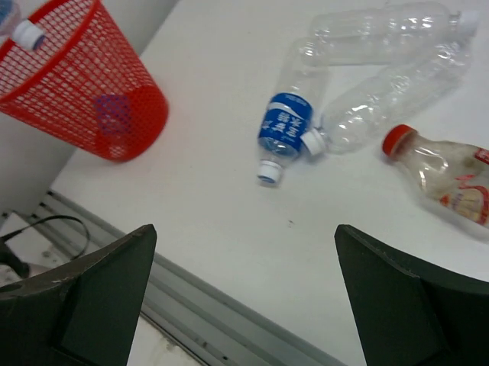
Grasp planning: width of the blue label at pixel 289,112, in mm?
58 mm.
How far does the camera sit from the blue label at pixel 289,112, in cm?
39.2 cm.
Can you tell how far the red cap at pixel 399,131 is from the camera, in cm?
33.9 cm.
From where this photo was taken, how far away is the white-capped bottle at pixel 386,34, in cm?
42.7 cm.
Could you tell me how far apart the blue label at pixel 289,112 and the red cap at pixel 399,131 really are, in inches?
5.3 in.
